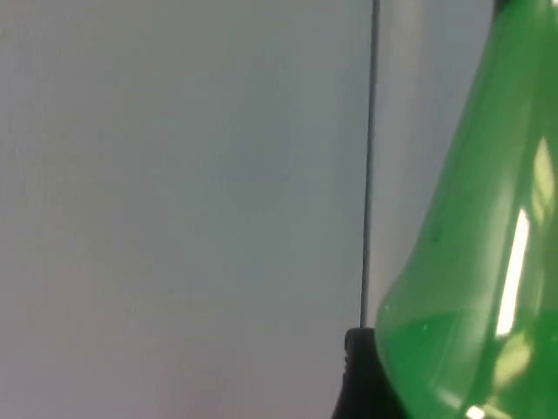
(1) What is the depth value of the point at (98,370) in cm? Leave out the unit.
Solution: 22.4
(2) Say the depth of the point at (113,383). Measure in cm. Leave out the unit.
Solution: 22.8
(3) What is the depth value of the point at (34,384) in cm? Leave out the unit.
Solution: 21.6
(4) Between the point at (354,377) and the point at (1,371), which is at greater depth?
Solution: point at (1,371)
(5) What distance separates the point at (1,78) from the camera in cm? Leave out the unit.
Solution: 19.1
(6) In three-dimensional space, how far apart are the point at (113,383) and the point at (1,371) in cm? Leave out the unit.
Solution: 4.3
